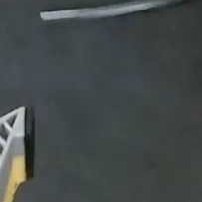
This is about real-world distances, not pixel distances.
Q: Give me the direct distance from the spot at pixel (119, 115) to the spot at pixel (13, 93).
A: 5.4 cm
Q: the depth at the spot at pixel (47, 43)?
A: 21.4 cm
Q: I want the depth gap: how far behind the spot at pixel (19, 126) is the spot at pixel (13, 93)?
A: 10.2 cm
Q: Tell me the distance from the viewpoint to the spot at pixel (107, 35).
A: 20.6 cm
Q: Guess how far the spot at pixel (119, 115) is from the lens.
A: 20.6 cm
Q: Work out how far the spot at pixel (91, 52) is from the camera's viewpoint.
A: 20.8 cm
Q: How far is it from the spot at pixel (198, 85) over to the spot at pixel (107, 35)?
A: 4.5 cm
